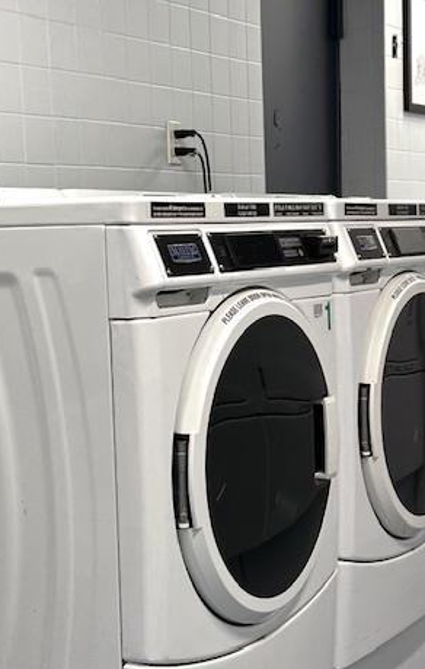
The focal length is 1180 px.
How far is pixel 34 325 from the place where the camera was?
1.76m

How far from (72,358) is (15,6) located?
168cm

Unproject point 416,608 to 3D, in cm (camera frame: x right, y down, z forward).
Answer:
(45, 60, 255)

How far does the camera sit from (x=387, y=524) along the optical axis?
2.39m

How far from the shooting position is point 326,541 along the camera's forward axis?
2.17m

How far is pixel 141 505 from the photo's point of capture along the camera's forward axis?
66.2 inches

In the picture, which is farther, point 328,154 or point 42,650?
point 328,154

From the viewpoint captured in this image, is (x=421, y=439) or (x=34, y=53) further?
(x=34, y=53)

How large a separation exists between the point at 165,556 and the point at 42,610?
239 millimetres

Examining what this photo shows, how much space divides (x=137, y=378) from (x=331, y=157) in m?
3.70

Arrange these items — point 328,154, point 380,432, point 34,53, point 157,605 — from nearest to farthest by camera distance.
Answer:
point 157,605, point 380,432, point 34,53, point 328,154

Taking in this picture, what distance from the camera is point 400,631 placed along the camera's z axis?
252cm

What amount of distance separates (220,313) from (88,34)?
5.92ft

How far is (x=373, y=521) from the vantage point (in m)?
2.34

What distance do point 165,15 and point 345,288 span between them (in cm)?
175

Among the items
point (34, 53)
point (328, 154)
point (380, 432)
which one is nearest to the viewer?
point (380, 432)

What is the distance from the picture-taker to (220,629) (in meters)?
1.84

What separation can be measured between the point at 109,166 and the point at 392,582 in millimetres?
1598

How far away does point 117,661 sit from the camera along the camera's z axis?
1.73 meters

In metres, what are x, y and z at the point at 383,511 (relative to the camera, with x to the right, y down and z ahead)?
(0.35, 0.36, 2.36)

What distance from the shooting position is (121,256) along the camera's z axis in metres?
1.67

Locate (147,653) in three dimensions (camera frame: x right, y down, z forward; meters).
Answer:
(-0.10, 0.47, 1.72)

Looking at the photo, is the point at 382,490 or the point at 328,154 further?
the point at 328,154
